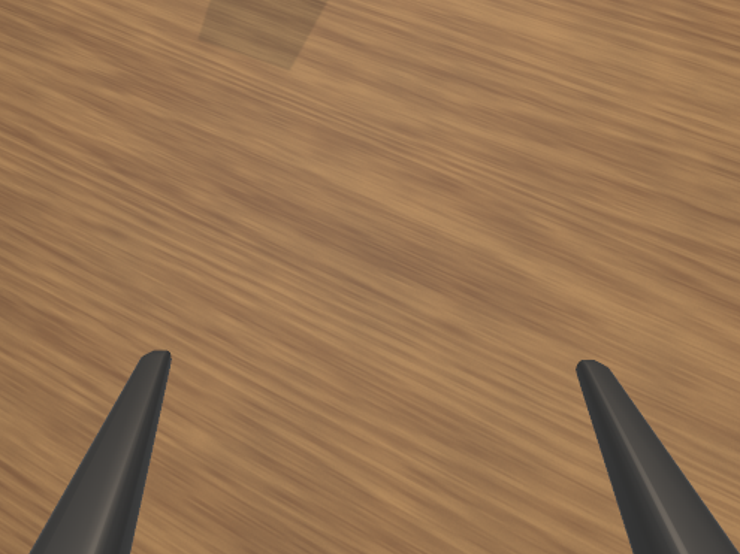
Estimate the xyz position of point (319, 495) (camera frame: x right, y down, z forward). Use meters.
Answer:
(-0.022, 0.092, 0.298)

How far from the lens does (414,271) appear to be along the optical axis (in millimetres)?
326

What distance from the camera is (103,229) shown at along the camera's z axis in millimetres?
346

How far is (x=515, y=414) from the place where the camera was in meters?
0.303

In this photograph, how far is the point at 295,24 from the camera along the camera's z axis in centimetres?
37.5

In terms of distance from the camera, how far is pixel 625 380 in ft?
0.997

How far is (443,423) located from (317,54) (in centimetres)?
19.8

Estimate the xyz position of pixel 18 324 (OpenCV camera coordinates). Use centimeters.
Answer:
(-17.1, 2.3, 33.3)

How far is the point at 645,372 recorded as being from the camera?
30.4cm

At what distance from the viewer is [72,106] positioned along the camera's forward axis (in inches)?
14.58

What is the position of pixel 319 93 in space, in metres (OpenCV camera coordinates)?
(-0.026, -0.094, 0.360)

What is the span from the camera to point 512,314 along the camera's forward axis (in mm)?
316

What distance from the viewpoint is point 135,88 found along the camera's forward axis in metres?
0.371
